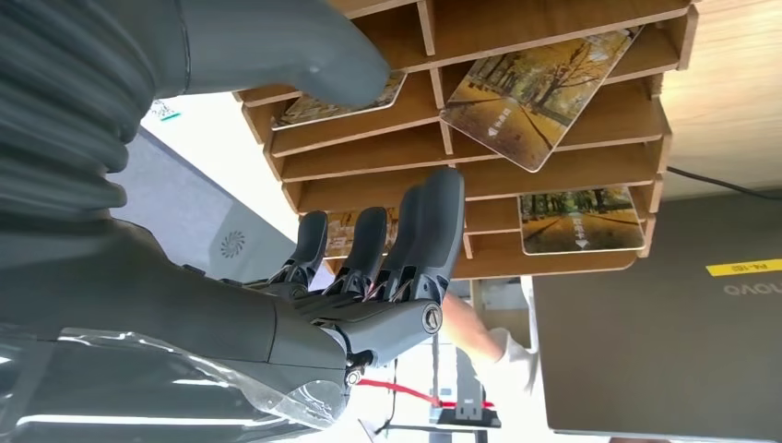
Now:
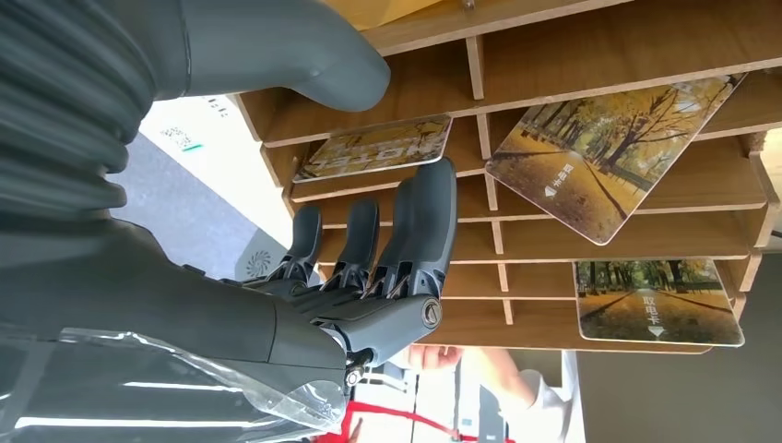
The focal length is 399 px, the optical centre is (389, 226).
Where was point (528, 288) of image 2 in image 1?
[483, 223]
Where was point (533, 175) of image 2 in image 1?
[479, 119]
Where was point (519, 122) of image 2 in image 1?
[466, 75]
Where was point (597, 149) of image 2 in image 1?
[529, 95]
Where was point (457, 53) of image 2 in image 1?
[411, 17]
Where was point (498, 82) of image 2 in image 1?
[446, 40]
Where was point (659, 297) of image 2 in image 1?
[585, 218]
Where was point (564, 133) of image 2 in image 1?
[503, 83]
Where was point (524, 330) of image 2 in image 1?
[482, 263]
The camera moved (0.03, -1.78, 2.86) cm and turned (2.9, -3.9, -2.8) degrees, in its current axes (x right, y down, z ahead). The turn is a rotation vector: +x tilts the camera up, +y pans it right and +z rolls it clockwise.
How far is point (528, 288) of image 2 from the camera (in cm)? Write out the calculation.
In image 1: (483, 223)
Lens distortion: small
Without the rotation = (483, 223) rotated by (-2.9, 3.9, 2.8) degrees = (512, 249)
Shift in y = 249 - 288 = -39 px
Pixels from centre = 249 - 226 = 23 px
Depth = (focal length × move down - pixels from centre × move ahead) / shift = (399 × (-1.78) - 23 × 2.86) / (-39) = (-710.22 - 65.78) / (-39) = -776 / (-39) = 19.9 cm
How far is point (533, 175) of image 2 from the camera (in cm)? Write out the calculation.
In image 1: (479, 119)
Lens distortion: small
Without the rotation = (479, 119) rotated by (-2.9, 3.9, 2.8) degrees = (511, 144)
Shift in y = 144 - 175 = -31 px
Pixels from centre = 144 - 226 = -82 px
Depth = (focal length × move down - pixels from centre × move ahead) / shift = (399 × (-1.78) - (-82) × 2.86) / (-31) = (-710.22 - (-234.52)) / (-31) = -475.7 / (-31) = 15.3 cm
